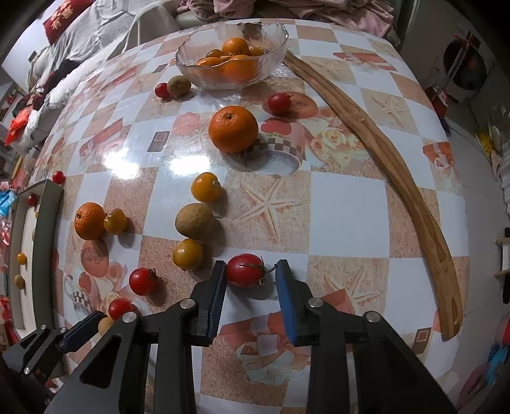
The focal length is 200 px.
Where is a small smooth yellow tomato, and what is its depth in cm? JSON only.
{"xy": [206, 189], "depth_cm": 13.1}
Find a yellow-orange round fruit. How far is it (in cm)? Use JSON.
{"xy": [232, 127], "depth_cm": 12.9}
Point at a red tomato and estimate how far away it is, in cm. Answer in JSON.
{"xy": [142, 279], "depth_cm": 11.9}
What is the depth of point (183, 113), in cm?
17.7
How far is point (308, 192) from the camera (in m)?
0.139
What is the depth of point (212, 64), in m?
0.154
